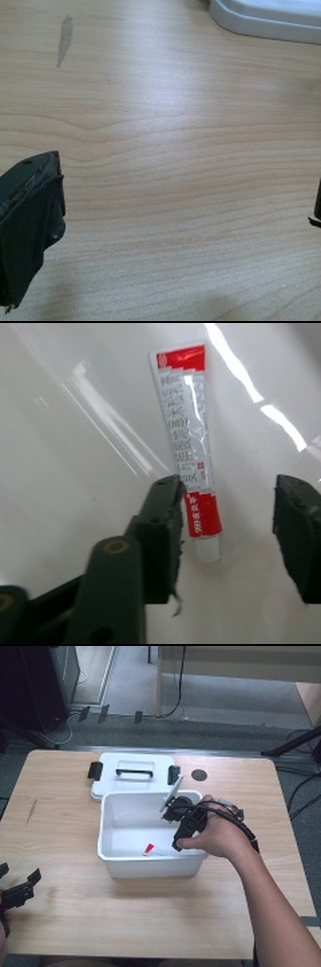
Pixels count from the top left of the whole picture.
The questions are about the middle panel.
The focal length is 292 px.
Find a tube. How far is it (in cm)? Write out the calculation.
Pixel: (190, 457)
Edges: (177, 348), (195, 547)
Size in pixels = √((195 - 177)² + (547 - 348)²) = 200 px
Physical size ≈ 12.4 cm
Depth = focal length · physical size / size in pixels = 292 · 12.4 / 200 = 18.1 cm
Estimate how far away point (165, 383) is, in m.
0.179
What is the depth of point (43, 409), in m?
0.186
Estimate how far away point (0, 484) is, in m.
0.192
